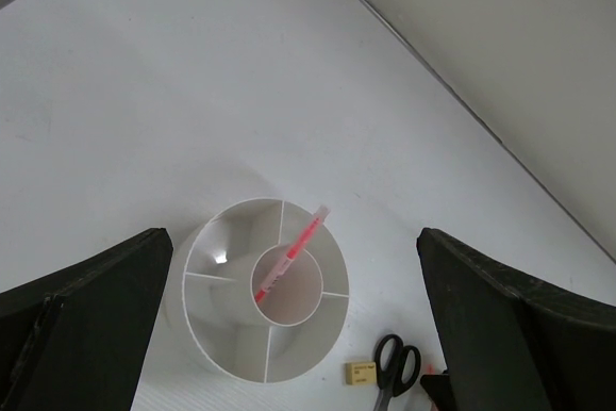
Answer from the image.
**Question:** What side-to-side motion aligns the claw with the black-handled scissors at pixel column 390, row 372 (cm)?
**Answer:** right: 9.9

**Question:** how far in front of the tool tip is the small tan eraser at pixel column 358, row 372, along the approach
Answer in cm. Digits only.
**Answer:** 4.9

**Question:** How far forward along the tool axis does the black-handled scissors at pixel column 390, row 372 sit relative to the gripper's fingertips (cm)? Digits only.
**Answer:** 5.6

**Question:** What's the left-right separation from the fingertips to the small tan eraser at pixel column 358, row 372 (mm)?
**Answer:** right: 58

